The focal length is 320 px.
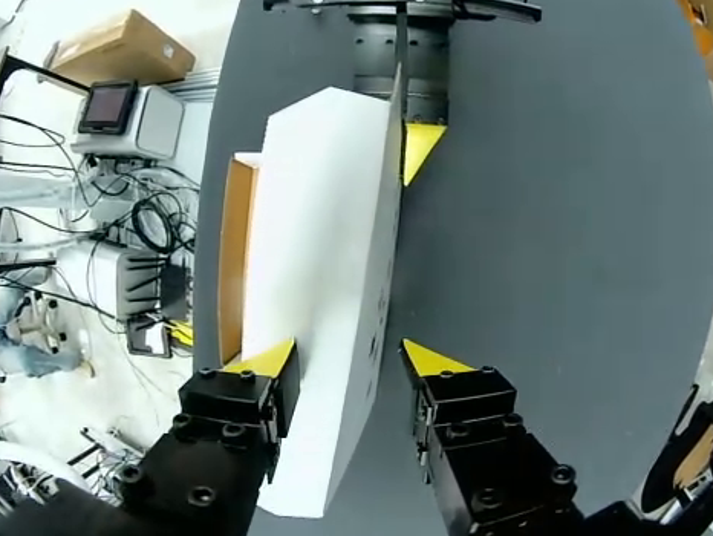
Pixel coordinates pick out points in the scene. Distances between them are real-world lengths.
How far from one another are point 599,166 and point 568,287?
0.13m

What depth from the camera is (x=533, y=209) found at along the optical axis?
10.36 inches

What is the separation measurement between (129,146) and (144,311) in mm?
577

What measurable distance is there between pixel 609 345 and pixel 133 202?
4.377 ft

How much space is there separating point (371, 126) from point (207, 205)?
0.23 meters

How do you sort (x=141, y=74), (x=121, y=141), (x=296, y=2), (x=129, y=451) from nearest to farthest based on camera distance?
(x=296, y=2) → (x=121, y=141) → (x=141, y=74) → (x=129, y=451)

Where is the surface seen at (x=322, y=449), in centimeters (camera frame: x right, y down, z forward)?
(-1.4, 7.7, 12.0)

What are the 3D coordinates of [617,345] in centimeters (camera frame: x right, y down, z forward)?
(29.0, 9.7, 26.6)

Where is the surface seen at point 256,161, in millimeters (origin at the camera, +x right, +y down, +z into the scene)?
(-92, -96, 274)

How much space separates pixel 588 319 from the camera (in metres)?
0.27

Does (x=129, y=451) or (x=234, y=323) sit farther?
(x=129, y=451)

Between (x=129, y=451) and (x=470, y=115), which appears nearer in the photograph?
(x=470, y=115)

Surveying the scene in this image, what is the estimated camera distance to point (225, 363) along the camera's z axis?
28.1 cm

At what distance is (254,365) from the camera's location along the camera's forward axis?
0.321 ft

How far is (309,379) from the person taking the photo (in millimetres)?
120

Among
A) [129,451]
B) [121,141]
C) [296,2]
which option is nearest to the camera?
[296,2]

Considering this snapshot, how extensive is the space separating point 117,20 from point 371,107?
1.21 m

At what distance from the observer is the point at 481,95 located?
0.26 metres

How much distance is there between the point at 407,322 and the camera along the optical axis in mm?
288

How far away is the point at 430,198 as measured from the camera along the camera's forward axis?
0.27 metres

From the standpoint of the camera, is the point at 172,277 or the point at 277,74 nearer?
the point at 277,74

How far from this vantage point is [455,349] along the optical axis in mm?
287

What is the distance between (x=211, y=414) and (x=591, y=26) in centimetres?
47.7
